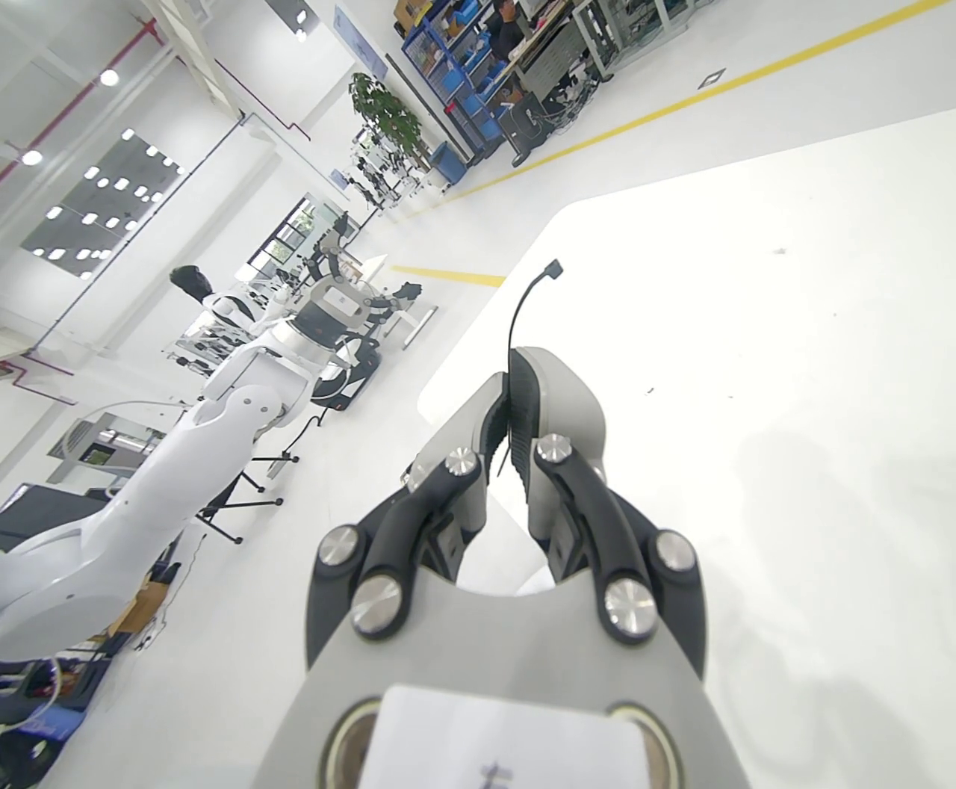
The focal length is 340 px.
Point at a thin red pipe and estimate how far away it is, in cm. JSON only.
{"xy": [147, 25], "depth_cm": 446.2}
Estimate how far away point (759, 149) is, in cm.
143.8
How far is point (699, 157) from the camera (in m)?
1.677
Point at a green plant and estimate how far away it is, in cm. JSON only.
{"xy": [373, 99], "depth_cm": 445.5}
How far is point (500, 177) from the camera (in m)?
3.847
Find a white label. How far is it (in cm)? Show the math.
Pixel: (433, 738)
Edge pixels: (373, 737), (641, 737)
Span in the image = 641 − 373 = 268 px
Real span ≈ 3.5 cm
Depth = focal length × real span ÷ span in the image = 340 × 3.5 ÷ 268 = 4.4 cm
